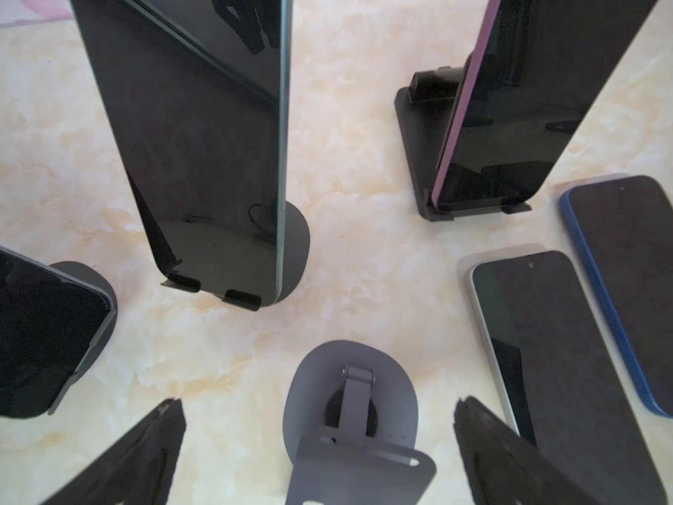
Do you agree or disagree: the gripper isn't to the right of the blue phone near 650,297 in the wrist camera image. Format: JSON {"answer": "agree"}
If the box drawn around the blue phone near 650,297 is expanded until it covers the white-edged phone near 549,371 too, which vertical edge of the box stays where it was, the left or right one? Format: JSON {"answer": "right"}
